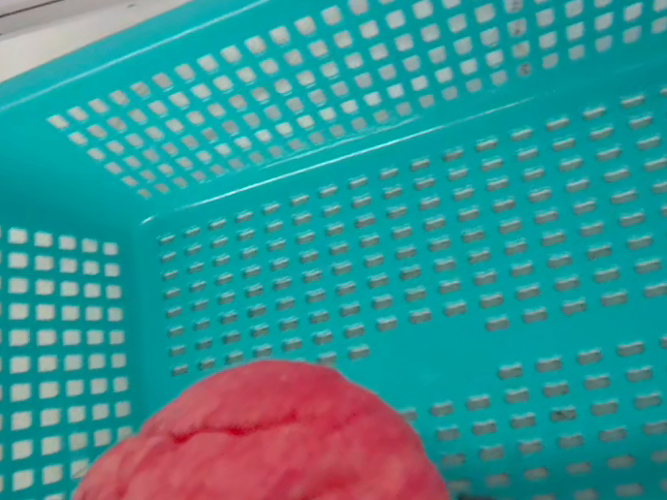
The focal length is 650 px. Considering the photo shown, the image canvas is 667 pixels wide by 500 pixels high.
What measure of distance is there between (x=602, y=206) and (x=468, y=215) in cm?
5.4

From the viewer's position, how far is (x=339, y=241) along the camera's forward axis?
31.5 centimetres

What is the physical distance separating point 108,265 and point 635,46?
260mm

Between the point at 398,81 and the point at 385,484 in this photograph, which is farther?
the point at 398,81

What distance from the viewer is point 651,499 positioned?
0.27m

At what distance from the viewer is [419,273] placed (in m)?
0.30

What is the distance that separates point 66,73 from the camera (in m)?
0.25

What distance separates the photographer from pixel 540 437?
0.28m

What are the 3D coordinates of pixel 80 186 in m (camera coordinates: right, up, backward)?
(-0.123, 0.029, -0.303)

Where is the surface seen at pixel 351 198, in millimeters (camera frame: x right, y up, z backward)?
(7, 25, -316)

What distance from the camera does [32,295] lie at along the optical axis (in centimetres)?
28.5

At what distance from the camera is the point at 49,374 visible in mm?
284

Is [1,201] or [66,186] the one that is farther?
[66,186]

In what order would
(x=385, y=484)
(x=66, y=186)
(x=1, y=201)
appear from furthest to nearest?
1. (x=66, y=186)
2. (x=1, y=201)
3. (x=385, y=484)

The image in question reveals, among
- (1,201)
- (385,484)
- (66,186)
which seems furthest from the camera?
(66,186)

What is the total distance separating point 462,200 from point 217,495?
235mm

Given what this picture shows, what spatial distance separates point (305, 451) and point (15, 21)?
42.7 cm

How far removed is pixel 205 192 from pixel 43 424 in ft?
0.41

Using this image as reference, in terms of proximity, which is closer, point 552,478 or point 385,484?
point 385,484

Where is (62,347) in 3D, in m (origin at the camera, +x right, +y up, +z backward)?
(-0.125, -0.041, -0.294)

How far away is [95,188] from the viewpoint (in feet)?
1.01

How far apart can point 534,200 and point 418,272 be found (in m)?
0.06

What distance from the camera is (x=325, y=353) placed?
31.0cm
